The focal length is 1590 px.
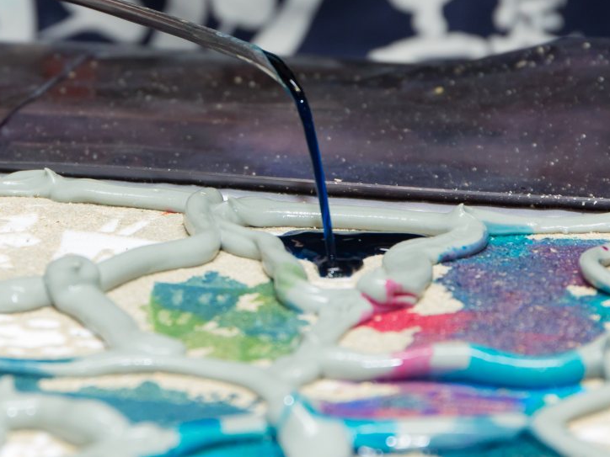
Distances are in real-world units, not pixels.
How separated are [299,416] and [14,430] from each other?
0.42 feet

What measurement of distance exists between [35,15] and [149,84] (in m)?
0.31

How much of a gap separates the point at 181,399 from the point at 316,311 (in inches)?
4.4

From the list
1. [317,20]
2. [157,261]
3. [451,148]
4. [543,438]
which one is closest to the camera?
[543,438]

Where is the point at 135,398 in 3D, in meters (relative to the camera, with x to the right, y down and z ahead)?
(-0.08, 0.08, 0.74)

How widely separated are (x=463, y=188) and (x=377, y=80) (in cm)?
23

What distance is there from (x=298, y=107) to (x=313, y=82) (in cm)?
26

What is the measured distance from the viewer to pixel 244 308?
33.2 inches

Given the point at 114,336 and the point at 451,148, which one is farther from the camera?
the point at 451,148

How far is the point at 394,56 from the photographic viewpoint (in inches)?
56.2

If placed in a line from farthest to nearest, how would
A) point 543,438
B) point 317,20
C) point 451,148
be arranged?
1. point 317,20
2. point 451,148
3. point 543,438

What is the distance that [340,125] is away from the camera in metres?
1.11

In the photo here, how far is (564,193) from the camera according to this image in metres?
1.00

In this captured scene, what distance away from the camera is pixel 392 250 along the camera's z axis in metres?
0.90

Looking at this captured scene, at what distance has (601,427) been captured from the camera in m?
0.73

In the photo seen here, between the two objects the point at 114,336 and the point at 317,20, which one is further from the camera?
the point at 317,20

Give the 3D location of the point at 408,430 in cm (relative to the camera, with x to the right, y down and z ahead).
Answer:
(4, 9, 71)

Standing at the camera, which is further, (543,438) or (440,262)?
(440,262)

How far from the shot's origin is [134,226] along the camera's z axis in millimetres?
943

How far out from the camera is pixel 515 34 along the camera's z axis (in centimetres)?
145

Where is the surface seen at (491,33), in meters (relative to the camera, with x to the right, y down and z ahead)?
(0.17, -0.18, 1.44)

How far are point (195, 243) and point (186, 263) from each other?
13 millimetres

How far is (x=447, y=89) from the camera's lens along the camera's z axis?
119 cm
